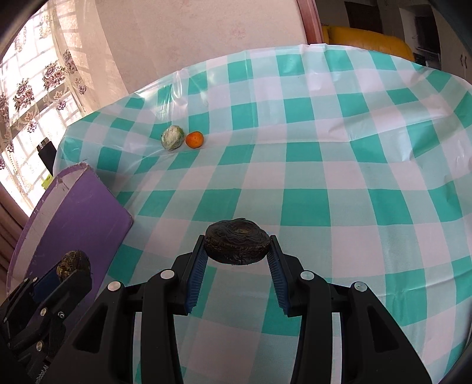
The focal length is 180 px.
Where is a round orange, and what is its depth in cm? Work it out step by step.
Location: (194, 139)
Edge pixels: (186, 144), (203, 135)
Span in the image = √((203 - 186)² + (144 - 135)²) = 19 px
True span ≈ 3.8 cm
Distance = focal length × true span / span in the image = 180 × 3.8 / 19 = 36.0 cm
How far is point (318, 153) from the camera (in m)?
0.260
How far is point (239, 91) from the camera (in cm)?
34.9
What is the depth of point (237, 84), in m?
0.346
